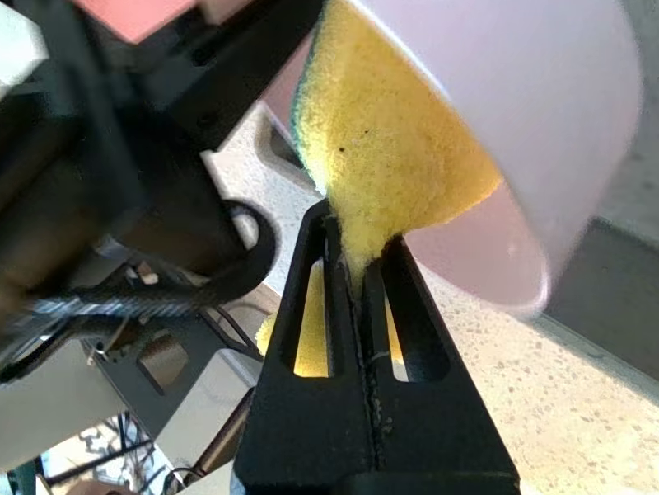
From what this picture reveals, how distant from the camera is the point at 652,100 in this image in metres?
0.44

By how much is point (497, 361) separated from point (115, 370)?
434 mm

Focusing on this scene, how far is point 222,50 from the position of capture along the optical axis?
0.14 m

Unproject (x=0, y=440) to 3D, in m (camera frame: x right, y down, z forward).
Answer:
(-1.064, 0.624, 1.658)

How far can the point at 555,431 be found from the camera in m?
0.32

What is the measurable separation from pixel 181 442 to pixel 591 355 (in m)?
0.40

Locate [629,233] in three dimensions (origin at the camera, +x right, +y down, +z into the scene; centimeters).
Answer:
(25.2, -1.2, 46.3)

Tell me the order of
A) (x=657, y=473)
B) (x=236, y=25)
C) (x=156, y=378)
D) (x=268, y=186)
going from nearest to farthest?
(x=236, y=25), (x=657, y=473), (x=268, y=186), (x=156, y=378)

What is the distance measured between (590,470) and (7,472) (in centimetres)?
212.8

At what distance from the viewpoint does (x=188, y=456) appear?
529 millimetres

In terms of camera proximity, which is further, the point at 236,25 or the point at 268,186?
the point at 268,186

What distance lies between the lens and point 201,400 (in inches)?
20.64

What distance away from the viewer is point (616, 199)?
465 millimetres

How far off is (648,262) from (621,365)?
0.17m

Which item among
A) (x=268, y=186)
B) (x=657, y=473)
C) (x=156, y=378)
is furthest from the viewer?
(x=156, y=378)

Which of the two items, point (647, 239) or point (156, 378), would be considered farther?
point (156, 378)

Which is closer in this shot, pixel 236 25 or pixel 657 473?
pixel 236 25

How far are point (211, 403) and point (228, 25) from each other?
444mm

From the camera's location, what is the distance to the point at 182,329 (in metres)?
0.55

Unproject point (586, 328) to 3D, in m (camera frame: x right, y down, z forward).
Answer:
(0.153, 0.048, 0.327)

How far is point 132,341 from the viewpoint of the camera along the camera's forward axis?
583 millimetres

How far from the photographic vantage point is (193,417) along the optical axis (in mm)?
528

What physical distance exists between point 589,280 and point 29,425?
1.92 m
